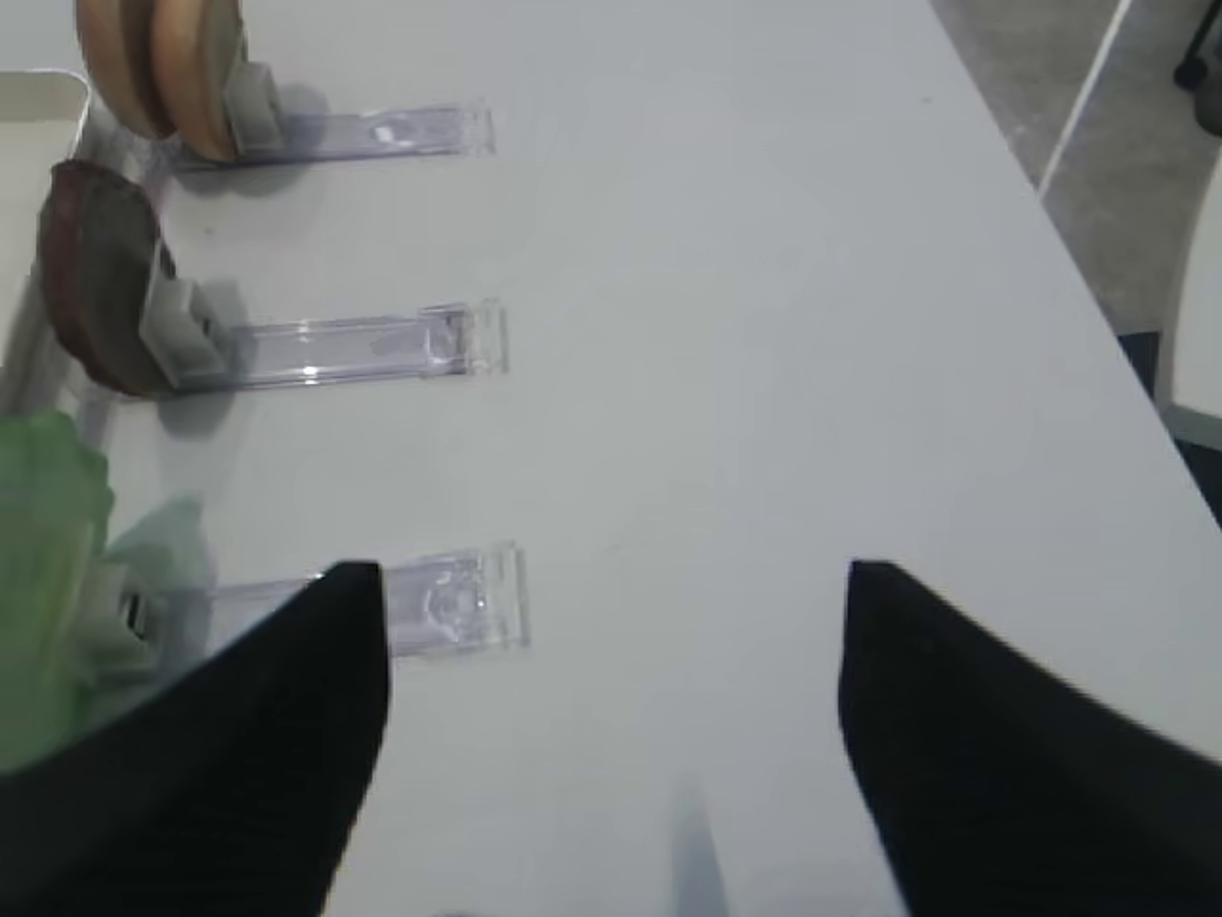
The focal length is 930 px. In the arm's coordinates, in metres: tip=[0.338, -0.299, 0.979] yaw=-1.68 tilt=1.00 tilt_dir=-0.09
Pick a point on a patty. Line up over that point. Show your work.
Patty: pixel (94, 276)
Spot straight below the gripper: (619, 899)
Offset right in the image: about -0.186 m
Offset up in the image: about 0.187 m
Image right, in the arm's axes = (cos(yaw), sin(yaw)) = (cos(-1.68), sin(-1.68)) = (-0.109, -0.994)
Image up, in the arm's axes = (-sin(yaw), cos(yaw)) = (0.994, -0.109)
Move = offset right * image right + offset up * image up = -0.186 * (-0.109, -0.994) + 0.187 * (0.994, -0.109) = (0.206, 0.165) m
Goal = tip + move = (0.338, -0.299) + (0.206, 0.165) = (0.544, -0.134) m
Length of the move = sqrt(0.206^2 + 0.165^2) = 0.264 m
Lined up before moving (within 0.02 m)? 0.264 >= 0.02, so no
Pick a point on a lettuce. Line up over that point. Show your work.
Lettuce: pixel (41, 574)
Spot straight below the gripper: (619, 899)
Offset right in the image: about -0.175 m
Offset up in the image: about 0.079 m
Image right, in the arm's axes = (cos(yaw), sin(yaw)) = (cos(-1.68), sin(-1.68)) = (-0.109, -0.994)
Image up, in the arm's axes = (-sin(yaw), cos(yaw)) = (0.994, -0.109)
Move = offset right * image right + offset up * image up = -0.175 * (-0.109, -0.994) + 0.079 * (0.994, -0.109) = (0.098, 0.165) m
Goal = tip + move = (0.338, -0.299) + (0.098, 0.165) = (0.436, -0.134) m
Length of the move = sqrt(0.098^2 + 0.165^2) = 0.192 m
Lined up before moving (within 0.02 m)? 0.192 >= 0.02, so no
